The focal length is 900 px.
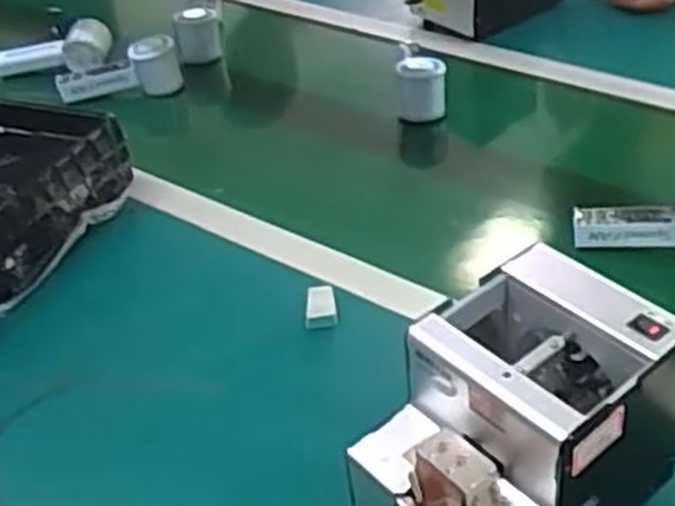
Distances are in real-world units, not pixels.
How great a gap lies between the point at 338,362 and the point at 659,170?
78.7cm

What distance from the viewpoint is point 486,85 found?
1156mm

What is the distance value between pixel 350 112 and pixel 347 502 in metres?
0.666

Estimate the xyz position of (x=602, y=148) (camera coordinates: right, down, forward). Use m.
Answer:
(0.404, -0.159, 1.359)

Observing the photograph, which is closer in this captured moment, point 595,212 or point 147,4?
point 595,212

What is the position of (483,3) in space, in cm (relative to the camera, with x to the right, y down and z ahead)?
(19.0, -32.6, 117.1)

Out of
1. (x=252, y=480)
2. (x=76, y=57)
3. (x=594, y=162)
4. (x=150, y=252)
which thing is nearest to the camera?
(x=252, y=480)

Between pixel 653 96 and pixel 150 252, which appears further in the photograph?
pixel 653 96

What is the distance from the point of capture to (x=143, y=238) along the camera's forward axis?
35.50 inches

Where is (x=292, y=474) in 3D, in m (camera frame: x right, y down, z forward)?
(-0.032, 0.159, 0.648)

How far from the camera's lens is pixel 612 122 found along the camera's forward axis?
4.389 ft

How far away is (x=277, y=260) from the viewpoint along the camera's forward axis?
2.834 ft

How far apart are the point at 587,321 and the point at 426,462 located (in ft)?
0.428

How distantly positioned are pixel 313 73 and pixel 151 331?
0.563m

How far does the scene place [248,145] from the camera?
1.187 metres

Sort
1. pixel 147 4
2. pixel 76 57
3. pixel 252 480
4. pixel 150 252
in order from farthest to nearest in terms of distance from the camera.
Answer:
pixel 147 4
pixel 76 57
pixel 150 252
pixel 252 480

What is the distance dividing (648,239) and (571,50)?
1.411 feet

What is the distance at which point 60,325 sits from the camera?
82.2 centimetres

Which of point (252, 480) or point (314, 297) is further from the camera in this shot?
point (314, 297)

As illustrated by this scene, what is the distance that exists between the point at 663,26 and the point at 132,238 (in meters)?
0.737

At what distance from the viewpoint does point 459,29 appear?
3.972ft

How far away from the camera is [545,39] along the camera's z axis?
1.172m

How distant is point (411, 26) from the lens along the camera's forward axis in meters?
1.242
